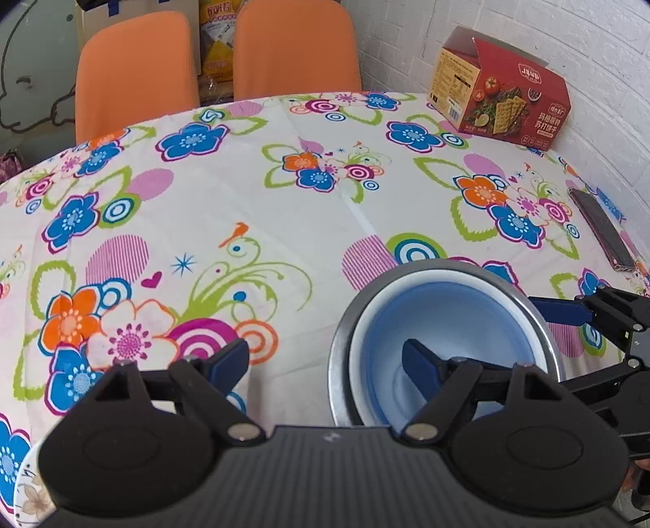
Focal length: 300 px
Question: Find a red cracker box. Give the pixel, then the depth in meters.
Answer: (501, 91), 0.340m

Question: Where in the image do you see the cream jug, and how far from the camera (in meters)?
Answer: Not in the image.

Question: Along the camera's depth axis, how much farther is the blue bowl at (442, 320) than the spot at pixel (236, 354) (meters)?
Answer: Approx. 0.041m.

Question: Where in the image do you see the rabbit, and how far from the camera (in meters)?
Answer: No rabbit visible.

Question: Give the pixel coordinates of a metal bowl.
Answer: (339, 358)

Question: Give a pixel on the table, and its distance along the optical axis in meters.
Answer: (252, 195), 0.256m

